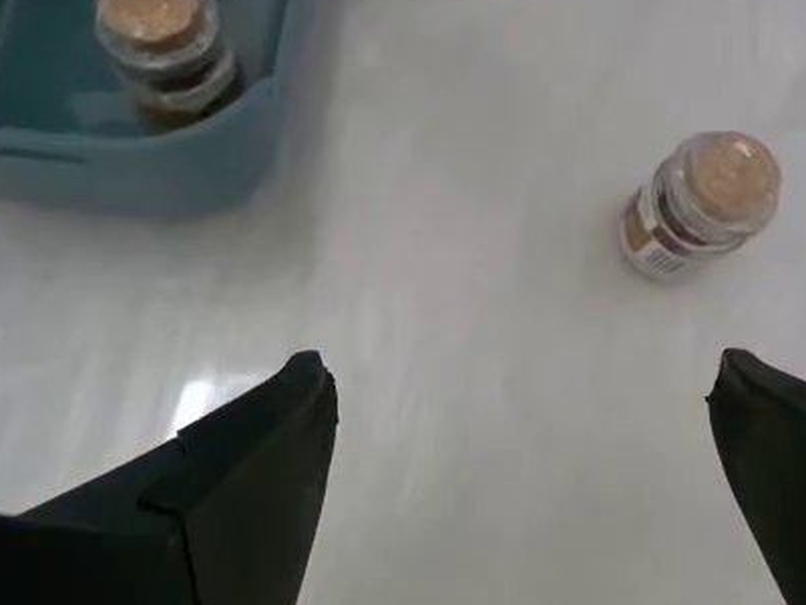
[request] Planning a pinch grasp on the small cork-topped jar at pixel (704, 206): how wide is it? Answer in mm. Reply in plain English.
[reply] Measured across, the small cork-topped jar at pixel (704, 206) comes to 37 mm.
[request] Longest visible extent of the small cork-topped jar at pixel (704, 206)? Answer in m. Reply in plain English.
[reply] The overall length of the small cork-topped jar at pixel (704, 206) works out to 0.061 m.
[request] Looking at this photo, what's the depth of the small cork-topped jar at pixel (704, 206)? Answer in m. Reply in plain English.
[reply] Along the camera's viewing axis, the small cork-topped jar at pixel (704, 206) is 0.208 m out.
